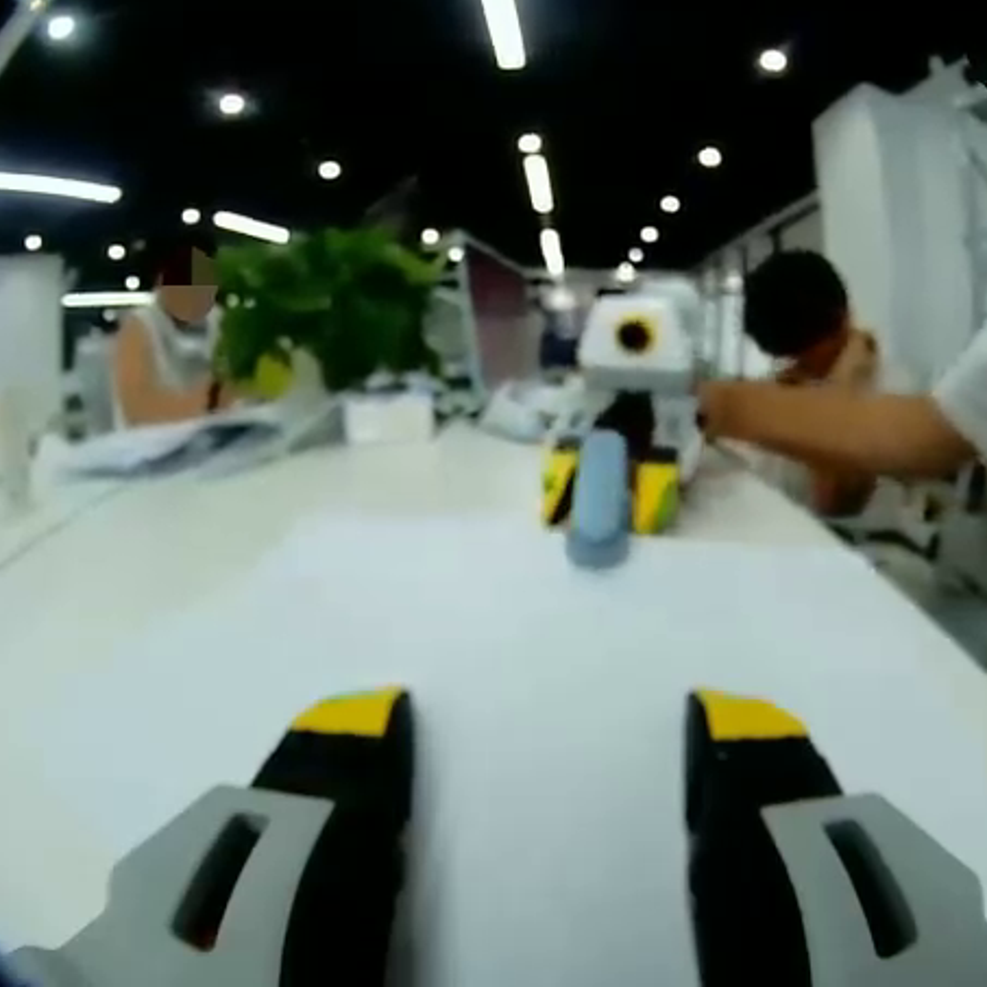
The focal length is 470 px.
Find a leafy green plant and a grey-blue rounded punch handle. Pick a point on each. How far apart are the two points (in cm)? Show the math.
Leafy green plant: at (340, 295), depth ≈ 42.4 cm
Grey-blue rounded punch handle: at (598, 528), depth ≈ 19.2 cm
Difference in the image plane ≈ 33.1 cm
Depth difference = 42.4 − 19.2 = 23.2 cm
Straight-line distance = √(difference in the image plane² + depth difference²) = √(33.1² + 23.2²) = 40.4 cm
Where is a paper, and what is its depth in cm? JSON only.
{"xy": [550, 672], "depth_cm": 14.1}
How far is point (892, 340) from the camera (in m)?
1.834
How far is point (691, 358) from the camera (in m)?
0.297
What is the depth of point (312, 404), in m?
0.492
